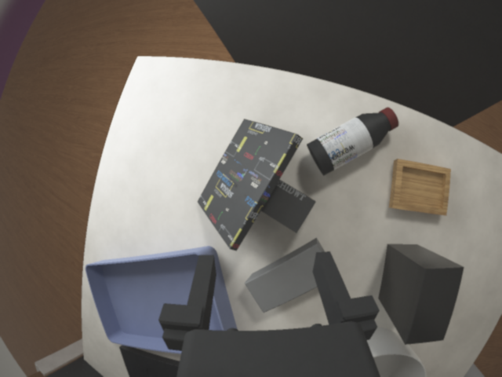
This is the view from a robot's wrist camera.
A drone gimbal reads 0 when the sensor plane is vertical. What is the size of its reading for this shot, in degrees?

75°.

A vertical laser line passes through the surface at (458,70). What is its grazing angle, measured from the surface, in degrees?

0°.

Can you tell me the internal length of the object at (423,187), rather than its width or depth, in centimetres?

7 cm.

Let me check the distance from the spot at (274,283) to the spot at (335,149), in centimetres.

18 cm.

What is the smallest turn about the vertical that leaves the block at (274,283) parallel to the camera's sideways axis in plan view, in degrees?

32°.

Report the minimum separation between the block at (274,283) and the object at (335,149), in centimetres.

8 cm.

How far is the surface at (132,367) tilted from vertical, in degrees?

90°.

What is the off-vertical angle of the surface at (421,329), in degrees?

90°.

